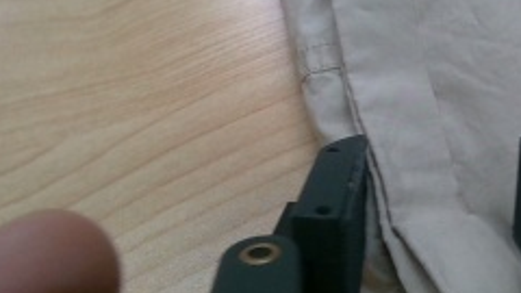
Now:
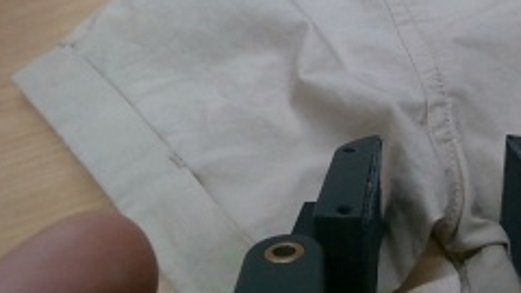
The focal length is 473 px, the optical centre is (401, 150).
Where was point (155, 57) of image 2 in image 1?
out of view
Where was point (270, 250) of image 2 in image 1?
on the gripper
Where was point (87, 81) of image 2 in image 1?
out of view
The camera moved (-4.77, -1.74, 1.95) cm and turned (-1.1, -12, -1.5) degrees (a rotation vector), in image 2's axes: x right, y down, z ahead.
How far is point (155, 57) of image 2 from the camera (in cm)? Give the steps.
In image 1: out of view, so can't triangulate
Depth ≈ 15.3 cm
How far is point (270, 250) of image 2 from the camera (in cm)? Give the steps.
In image 1: it moves with the camera, so can't triangulate
Depth ≈ 6.9 cm
